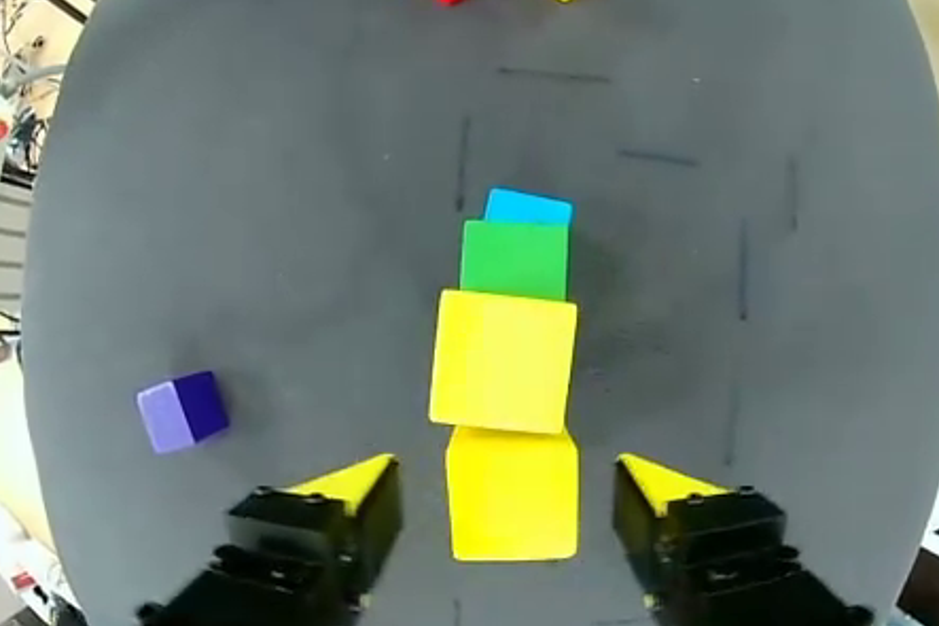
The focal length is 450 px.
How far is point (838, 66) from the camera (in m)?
0.194
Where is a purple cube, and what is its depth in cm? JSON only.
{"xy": [181, 410], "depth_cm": 14.6}
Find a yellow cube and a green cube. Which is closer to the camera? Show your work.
Yellow cube: at (501, 349), depth ≈ 9.6 cm
Green cube: at (520, 262), depth ≈ 12.6 cm
Depths: 9.6 < 12.6
Answer: yellow cube
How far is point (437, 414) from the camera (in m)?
0.096
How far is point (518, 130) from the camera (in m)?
0.185
